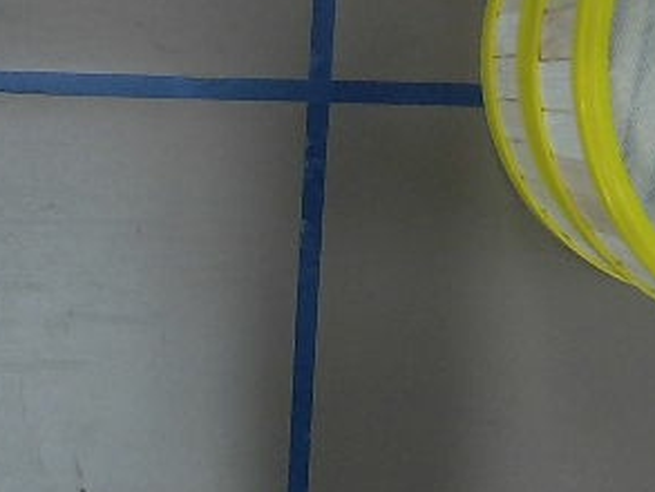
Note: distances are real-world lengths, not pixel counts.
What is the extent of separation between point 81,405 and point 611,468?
0.255 m

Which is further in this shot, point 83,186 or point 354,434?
point 354,434

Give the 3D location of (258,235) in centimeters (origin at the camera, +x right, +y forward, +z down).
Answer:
(-3.2, 47.2, -0.5)

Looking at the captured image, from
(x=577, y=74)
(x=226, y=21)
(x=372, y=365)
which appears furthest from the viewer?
(x=372, y=365)

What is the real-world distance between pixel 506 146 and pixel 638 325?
0.113 meters

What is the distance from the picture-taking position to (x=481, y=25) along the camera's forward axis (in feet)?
1.548

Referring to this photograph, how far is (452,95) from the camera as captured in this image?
18.69 inches

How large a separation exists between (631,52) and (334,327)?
0.579 ft

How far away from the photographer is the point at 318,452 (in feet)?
1.613

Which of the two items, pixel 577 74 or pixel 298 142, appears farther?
pixel 298 142

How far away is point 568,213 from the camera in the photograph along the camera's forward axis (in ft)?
1.358

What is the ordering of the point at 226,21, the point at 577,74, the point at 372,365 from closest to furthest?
the point at 577,74
the point at 226,21
the point at 372,365

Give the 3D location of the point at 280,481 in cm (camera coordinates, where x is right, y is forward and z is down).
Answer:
(-2.2, 49.1, 11.3)

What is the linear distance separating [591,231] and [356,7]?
14.5 centimetres

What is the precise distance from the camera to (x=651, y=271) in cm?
37.6

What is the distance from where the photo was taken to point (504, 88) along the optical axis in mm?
443

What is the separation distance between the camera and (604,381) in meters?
0.505

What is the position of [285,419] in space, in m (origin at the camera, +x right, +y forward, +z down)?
(-0.020, 0.487, 0.082)

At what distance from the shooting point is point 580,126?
36.3 cm

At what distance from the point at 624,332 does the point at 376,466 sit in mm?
131

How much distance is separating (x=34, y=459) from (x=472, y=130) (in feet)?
0.830

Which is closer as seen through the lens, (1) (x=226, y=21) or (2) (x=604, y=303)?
(1) (x=226, y=21)

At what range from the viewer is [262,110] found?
0.464 metres
